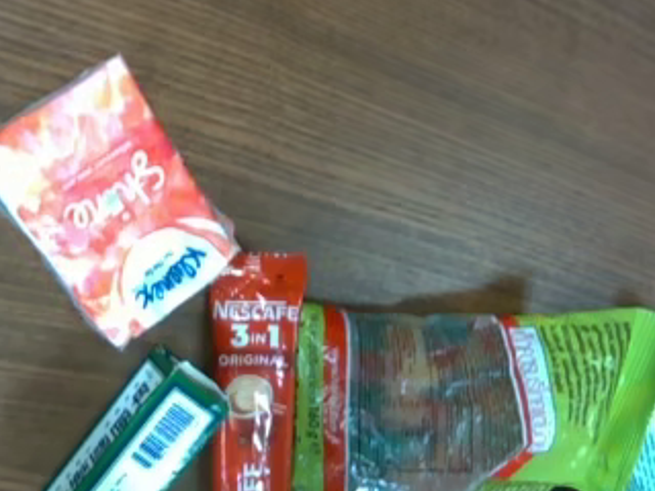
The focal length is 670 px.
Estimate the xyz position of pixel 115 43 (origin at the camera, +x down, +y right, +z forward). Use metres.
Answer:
(-0.066, -0.069, 0.211)

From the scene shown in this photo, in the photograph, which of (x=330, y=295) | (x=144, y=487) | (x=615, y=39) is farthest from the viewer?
(x=615, y=39)

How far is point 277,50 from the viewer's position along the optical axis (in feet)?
0.79

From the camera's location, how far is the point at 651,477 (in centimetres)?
32.6

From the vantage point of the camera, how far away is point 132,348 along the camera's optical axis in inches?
8.88

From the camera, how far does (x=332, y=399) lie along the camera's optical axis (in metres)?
0.24

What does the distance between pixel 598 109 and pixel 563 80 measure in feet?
0.08

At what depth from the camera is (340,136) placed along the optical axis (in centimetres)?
25.6

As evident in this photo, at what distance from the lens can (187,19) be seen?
0.22m

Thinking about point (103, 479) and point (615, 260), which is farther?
point (615, 260)

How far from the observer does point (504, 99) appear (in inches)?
11.46

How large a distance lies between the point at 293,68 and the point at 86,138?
88 mm

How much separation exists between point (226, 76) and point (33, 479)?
0.16m

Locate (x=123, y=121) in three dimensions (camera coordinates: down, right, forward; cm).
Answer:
(-3.6, -5.9, 18.8)

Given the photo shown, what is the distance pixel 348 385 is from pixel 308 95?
10.7 centimetres

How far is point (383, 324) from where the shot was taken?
0.26 metres

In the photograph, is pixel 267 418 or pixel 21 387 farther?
pixel 267 418

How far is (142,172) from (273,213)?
0.07 m

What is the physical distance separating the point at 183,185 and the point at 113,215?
24mm

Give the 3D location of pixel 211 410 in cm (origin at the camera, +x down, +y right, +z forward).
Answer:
(5.3, -3.7, 21.0)

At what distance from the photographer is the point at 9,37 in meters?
0.20

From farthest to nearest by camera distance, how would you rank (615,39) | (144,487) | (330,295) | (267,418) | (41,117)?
1. (615,39)
2. (330,295)
3. (267,418)
4. (144,487)
5. (41,117)

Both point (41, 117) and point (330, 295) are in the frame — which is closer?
point (41, 117)
